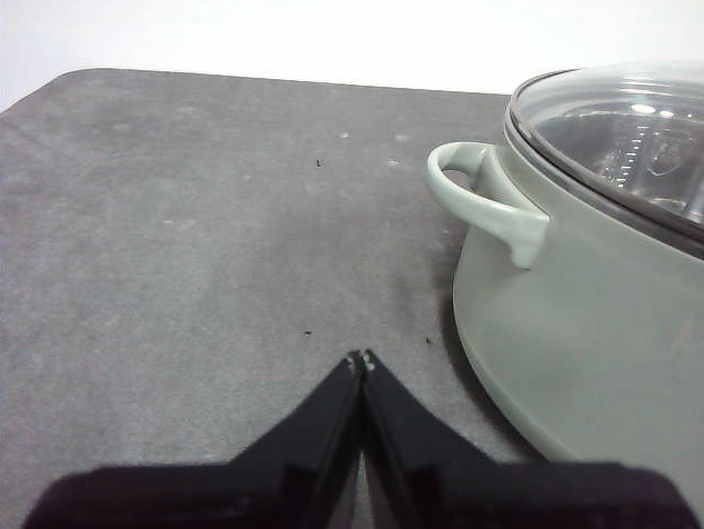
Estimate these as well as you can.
Judging by eye, the point at x=187, y=19 is 68.7 centimetres from the camera.
Judging by eye, the point at x=309, y=369 is 28.2 centimetres from the camera.
Judging by eye, the point at x=344, y=432 is 9.9 centimetres from the camera.
Judging by eye, the point at x=304, y=115 is 62.0 centimetres from the camera.
Judging by eye, the point at x=529, y=295 is 20.5 centimetres from the camera.
Judging by eye, the point at x=418, y=197 is 46.1 centimetres from the camera.
